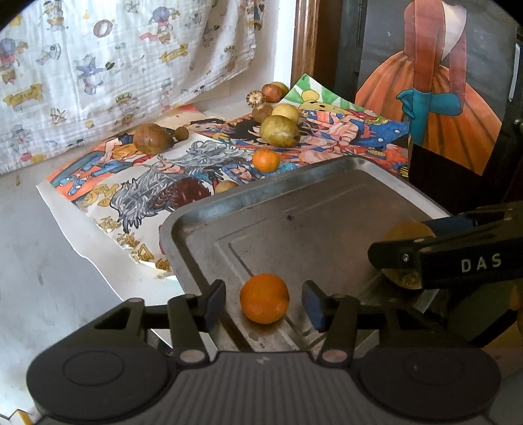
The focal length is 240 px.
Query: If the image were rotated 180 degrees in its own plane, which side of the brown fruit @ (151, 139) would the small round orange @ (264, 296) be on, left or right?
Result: Left.
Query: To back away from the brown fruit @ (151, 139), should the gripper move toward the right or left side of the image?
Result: Right.
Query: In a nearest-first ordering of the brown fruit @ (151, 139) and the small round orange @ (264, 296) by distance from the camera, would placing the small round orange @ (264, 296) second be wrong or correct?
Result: Wrong.
